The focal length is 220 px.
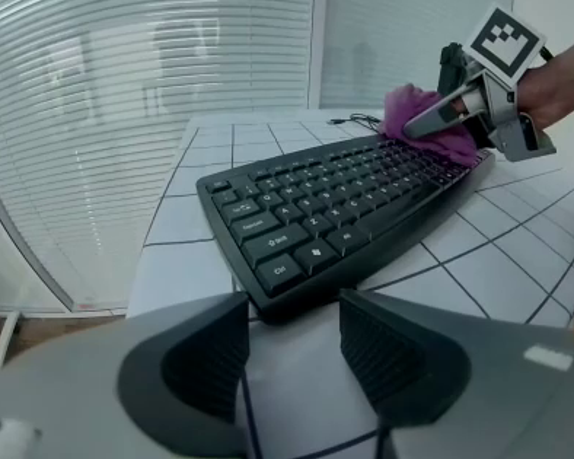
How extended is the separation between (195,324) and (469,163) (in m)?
0.325

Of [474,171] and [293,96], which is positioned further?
[293,96]

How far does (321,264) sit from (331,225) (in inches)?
1.30

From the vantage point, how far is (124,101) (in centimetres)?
41.2

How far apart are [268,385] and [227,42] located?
1.972ft

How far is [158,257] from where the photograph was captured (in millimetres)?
147

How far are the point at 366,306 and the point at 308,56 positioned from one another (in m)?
0.606

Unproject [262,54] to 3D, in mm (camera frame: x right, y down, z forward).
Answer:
(-65, -425, 432)

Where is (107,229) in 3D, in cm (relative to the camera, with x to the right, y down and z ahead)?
(-59.1, 2.4, 62.5)

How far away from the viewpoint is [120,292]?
0.823 meters

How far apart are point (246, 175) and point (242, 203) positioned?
4.3 centimetres

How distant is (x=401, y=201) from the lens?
168mm

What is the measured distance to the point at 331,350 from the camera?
10.5 centimetres

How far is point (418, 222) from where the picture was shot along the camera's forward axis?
0.156m

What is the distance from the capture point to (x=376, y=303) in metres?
0.084

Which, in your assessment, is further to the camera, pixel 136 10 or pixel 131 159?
pixel 131 159

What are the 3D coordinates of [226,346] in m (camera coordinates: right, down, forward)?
(-0.023, 0.046, 0.083)

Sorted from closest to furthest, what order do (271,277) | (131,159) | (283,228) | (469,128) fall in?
(271,277), (283,228), (469,128), (131,159)

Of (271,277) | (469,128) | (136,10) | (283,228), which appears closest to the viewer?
(271,277)

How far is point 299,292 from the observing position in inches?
4.53

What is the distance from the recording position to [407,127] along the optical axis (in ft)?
0.776

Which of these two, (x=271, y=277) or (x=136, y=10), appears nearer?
(x=271, y=277)

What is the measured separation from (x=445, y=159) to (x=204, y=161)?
0.308 meters
